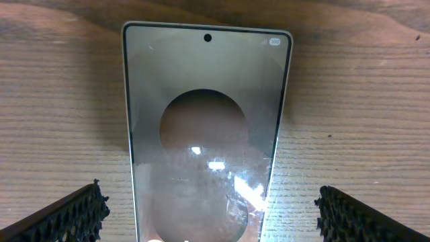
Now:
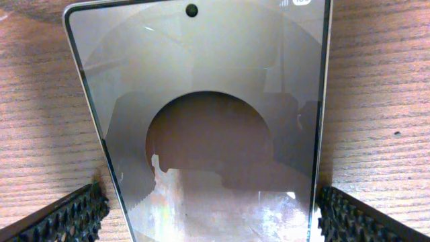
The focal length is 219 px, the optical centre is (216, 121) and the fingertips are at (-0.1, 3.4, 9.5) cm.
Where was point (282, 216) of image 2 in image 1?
[248, 186]
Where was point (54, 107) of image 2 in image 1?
[94, 87]
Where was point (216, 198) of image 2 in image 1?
[203, 169]
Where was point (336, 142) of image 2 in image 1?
[290, 137]
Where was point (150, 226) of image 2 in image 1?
[149, 183]
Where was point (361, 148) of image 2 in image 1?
[306, 144]
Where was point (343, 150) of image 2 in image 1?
[294, 144]
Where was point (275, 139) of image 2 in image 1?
[249, 128]
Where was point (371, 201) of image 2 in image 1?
[311, 184]
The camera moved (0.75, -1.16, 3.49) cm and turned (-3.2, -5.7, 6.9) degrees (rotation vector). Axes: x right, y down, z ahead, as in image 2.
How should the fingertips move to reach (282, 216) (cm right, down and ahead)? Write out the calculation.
In image 1: (248, 186)
Lens distortion: small
Corrected for the turn = (248, 186) rotated by (3.2, 5.7, -6.9) degrees = (277, 169)
Parallax in y = 169 - 216 = -47 px
Pixels from centre = 169 - 121 = 48 px
Depth = (focal length * move down - pixels from centre * move ahead) / parallax = (219 * (-1.16) - 48 * 3.49) / (-47) = (-254.04 - 167.52) / (-47) = -421.56 / (-47) = 9.0 cm
Right of the camera = (x - centre x) * depth / focal length = (282 - 216) * 9.0 / 219 = 2.7 cm
Down from the camera = (y - centre y) * depth / focal length = (216 - 121) * 9.0 / 219 = 3.9 cm
Offset = (right, down, depth) - fingertips = (2.7, 3.9, 9.0) - (-0.1, 3.4, 9.5) = (2.8, 0.5, -0.5) cm
Between the fingers? maybe
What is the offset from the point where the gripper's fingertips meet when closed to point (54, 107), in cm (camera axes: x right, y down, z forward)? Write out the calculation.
In image 1: (94, 87)
Lens distortion: small
Corrected for the turn = (94, 87) rotated by (3.2, 5.7, -6.9) degrees = (117, 89)
Parallax in x = 117 - 54 = 63 px
Pixels from centre = 117 - 216 = -99 px
Depth = (focal length * move right - pixels from centre * move ahead) / parallax = (219 * 0.75 - (-99) * 3.49) / 63 = (164.25 - (-345.51)) / 63 = 509.76 / 63 = 8.1 cm
Right of the camera = (x - centre x) * depth / focal length = (54 - 216) * 8.1 / 219 = -6.0 cm
Down from the camera = (y - centre y) * depth / focal length = (107 - 121) * 8.1 / 219 = -0.5 cm
Offset = (right, down, depth) - fingertips = (-6.0, -0.5, 8.1) - (-0.1, 3.4, 9.5) = (-5.9, -3.9, -1.4) cm
Between the fingers? no
